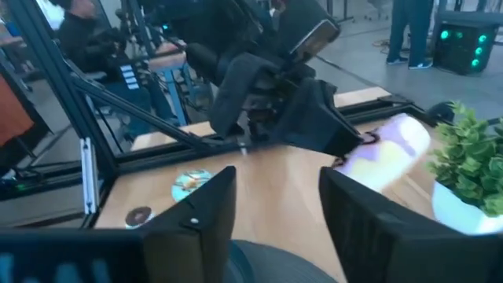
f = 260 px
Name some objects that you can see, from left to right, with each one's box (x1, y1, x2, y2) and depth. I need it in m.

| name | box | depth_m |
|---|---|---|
| dark round plate | [224, 241, 336, 283] | 0.320 |
| green potted plant | [428, 102, 503, 234] | 0.284 |
| black computer tower | [434, 23, 499, 75] | 2.992 |

